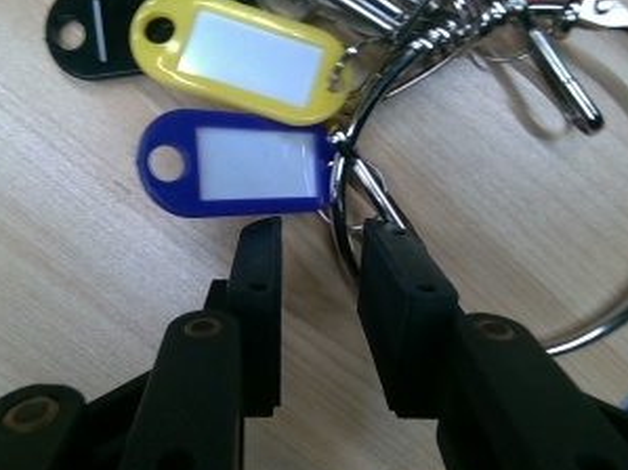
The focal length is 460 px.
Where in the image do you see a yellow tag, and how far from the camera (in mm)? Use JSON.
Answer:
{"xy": [246, 59], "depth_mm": 102}

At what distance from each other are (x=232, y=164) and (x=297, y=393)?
0.064 metres

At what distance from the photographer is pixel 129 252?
112 millimetres

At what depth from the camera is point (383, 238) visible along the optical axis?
90mm

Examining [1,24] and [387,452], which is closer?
[1,24]

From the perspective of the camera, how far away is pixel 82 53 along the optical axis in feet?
0.333

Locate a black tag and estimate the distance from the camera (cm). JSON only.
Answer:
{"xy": [87, 28], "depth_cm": 10.1}

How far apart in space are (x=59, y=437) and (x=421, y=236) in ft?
0.301

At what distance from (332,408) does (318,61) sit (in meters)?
0.089

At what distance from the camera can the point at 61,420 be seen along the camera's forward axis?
5.4cm

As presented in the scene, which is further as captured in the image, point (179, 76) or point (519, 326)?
point (179, 76)

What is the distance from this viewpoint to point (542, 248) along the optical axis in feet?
0.396

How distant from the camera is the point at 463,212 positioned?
0.118 metres

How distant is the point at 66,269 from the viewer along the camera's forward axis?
0.111m

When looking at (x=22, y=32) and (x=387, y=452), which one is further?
(x=387, y=452)

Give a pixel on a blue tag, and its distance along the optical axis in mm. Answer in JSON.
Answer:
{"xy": [242, 162], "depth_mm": 107}

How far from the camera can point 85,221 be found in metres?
0.110

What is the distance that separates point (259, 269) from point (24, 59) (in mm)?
79

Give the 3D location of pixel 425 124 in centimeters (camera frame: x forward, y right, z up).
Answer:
(11.3, 2.7, 2.7)

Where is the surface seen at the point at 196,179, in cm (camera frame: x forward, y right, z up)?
(10.6, -2.8, 1.3)
